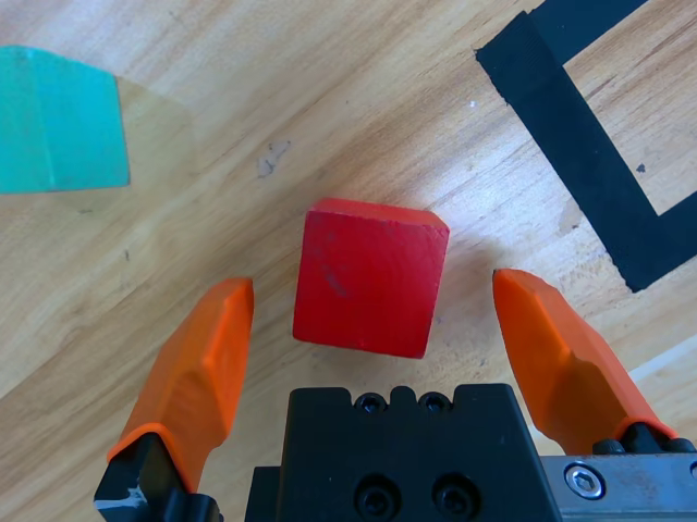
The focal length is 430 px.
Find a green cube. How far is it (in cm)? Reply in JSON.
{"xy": [58, 122], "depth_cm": 12.6}
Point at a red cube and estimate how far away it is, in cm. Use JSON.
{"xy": [370, 277], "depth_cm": 12.1}
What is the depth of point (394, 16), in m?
0.142
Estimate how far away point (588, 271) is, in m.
0.155
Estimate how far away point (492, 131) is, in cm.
14.7
